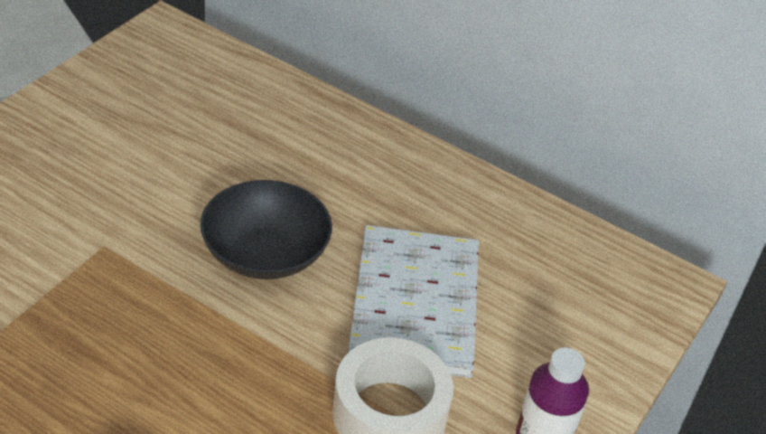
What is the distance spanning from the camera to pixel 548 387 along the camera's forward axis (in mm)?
1065

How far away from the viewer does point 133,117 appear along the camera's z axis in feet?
4.645

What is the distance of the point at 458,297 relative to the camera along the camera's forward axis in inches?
48.85

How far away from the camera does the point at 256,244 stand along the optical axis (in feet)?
4.197

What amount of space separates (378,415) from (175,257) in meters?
0.317

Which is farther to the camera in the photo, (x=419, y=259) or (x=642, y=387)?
(x=419, y=259)

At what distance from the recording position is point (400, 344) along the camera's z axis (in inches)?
44.80

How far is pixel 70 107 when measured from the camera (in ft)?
4.655

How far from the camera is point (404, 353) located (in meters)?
1.131

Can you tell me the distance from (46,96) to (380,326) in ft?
1.743

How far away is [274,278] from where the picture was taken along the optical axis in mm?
1223

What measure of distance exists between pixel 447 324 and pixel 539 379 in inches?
6.36

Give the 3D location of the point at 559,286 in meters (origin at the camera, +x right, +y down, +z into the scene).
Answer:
(0.192, 0.075, 1.286)

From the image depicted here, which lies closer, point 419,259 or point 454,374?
point 454,374

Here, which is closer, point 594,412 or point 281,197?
point 594,412

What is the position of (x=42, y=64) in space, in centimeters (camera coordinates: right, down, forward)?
(-63.7, -28.5, 221.2)

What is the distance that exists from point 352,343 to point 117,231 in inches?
11.66
